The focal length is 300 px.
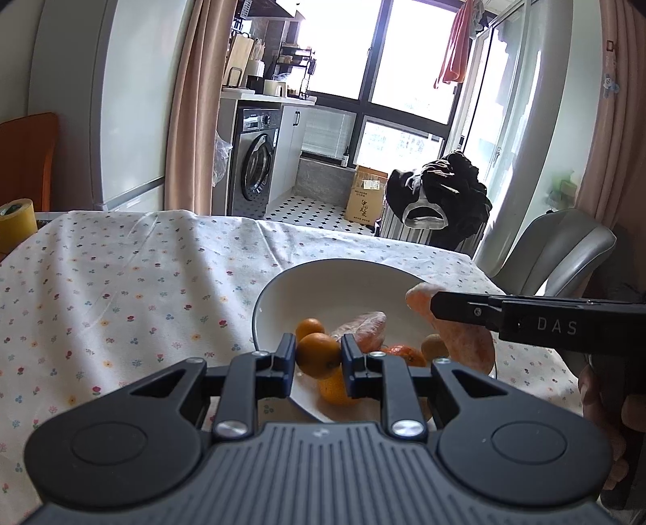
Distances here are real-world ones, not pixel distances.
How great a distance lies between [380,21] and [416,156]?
1333 millimetres

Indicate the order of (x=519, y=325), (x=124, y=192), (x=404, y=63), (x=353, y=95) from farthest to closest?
1. (x=353, y=95)
2. (x=404, y=63)
3. (x=124, y=192)
4. (x=519, y=325)

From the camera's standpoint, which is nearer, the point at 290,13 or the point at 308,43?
the point at 290,13

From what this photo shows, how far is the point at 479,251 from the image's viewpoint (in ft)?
3.95

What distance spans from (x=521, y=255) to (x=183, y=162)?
1.39 meters

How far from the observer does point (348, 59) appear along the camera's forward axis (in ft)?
7.30

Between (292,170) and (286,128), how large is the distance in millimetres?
539

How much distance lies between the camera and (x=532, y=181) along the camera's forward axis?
960 mm

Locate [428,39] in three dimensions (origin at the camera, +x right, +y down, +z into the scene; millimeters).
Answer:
(935, -1975, 1893)

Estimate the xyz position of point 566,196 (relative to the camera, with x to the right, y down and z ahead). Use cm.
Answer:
(105.4, -30.9, 92.7)

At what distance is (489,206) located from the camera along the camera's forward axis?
106.3 centimetres

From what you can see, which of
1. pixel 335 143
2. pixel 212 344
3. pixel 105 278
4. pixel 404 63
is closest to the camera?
pixel 212 344

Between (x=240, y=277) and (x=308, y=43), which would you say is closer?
(x=240, y=277)

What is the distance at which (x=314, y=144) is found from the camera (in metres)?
2.67

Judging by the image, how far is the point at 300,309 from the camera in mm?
263

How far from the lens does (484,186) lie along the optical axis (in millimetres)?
1067

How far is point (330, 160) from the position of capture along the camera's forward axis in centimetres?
267.8

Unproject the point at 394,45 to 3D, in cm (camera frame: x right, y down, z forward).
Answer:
(65.1, -195.3, 201.7)

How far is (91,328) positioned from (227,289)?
138mm

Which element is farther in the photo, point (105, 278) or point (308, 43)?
point (308, 43)

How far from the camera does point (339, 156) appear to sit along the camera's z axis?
2673mm

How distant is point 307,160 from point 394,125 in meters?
0.86

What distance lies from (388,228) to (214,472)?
4.106ft
